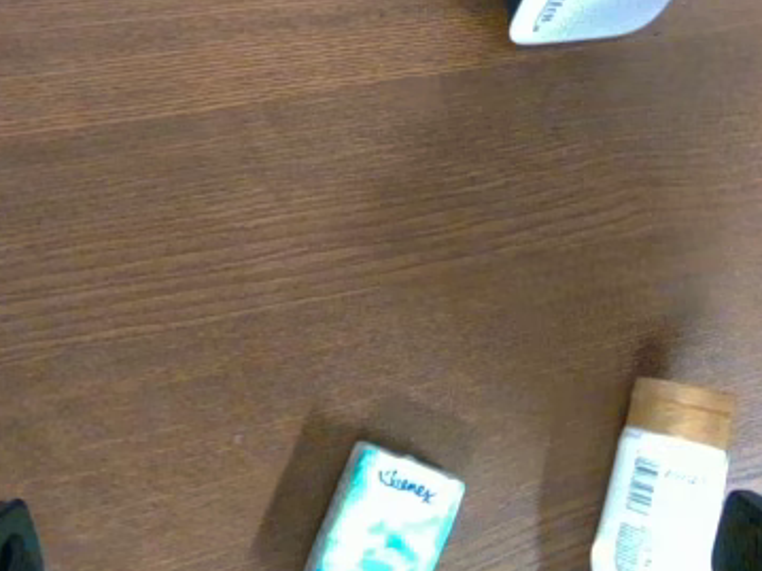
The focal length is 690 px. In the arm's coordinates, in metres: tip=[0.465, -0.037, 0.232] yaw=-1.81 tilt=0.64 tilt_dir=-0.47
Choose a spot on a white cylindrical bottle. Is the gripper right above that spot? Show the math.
White cylindrical bottle: pixel (665, 491)
Going straight down, the gripper lands at: (293, 440)
Error right in the picture ≈ 0.176 m
Error up in the picture ≈ -0.023 m
Picture right, in the arm's axes = (cos(yaw), sin(yaw)) = (cos(-1.81), sin(-1.81)) = (-0.237, -0.972)
Picture up, in the arm's axes = (-sin(yaw), cos(yaw)) = (0.972, -0.237)
Move = error right × picture right + error up × picture up = 0.176 × (-0.237, -0.972) + (-0.023) × (0.972, -0.237) = (-0.064, -0.166) m
Goal = tip + move = (0.465, -0.037) + (-0.064, -0.166) = (0.401, -0.203) m
Length of the move = √((-0.064)² + (-0.166)²) = 0.178 m
Lined up (within 0.02 m)? 0.178 ≥ 0.02, so no
